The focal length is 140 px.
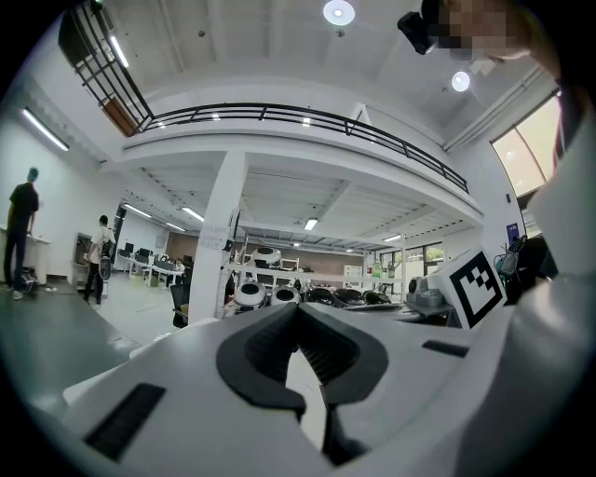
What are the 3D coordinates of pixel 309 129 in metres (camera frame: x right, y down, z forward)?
(0.150, -1.259, 1.404)

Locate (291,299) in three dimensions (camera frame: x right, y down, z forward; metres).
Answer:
(-0.058, 0.623, 1.315)

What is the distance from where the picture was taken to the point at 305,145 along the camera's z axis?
146.0 centimetres

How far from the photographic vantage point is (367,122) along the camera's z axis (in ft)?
8.01

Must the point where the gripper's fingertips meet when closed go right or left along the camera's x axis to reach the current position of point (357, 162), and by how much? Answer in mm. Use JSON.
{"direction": "right", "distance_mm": 722}

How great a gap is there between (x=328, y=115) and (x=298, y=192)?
145.9 centimetres

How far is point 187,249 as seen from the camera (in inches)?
189.05

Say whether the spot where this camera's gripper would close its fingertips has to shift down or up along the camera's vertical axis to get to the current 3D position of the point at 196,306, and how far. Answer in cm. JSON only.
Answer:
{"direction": "down", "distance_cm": 57.9}

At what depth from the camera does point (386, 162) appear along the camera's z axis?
62.46 inches

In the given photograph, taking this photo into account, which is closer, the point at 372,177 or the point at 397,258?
the point at 372,177

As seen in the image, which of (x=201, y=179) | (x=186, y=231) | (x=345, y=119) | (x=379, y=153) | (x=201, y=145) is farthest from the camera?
(x=186, y=231)

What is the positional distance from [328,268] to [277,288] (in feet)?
13.24

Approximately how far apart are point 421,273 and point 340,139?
5.46 m

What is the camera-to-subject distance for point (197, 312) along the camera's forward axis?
1.02 m

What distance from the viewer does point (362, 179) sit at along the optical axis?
164.5 centimetres

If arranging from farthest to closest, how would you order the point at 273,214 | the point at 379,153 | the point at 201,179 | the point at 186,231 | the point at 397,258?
the point at 397,258
the point at 186,231
the point at 273,214
the point at 201,179
the point at 379,153

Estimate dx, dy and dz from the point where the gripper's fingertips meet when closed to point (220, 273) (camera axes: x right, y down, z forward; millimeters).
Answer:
(-708, 285, 1060)

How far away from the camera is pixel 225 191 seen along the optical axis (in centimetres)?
125.6

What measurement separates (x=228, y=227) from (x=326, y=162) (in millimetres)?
1240

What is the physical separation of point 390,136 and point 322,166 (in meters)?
1.94

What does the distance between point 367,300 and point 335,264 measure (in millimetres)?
3769

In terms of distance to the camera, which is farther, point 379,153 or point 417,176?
point 417,176

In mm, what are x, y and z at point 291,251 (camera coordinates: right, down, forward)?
(-221, 551, 5257)

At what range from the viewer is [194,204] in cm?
340.1

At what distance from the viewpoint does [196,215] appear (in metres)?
3.09

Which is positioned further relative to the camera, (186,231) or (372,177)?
(186,231)

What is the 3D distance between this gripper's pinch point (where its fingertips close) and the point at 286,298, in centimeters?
134.7
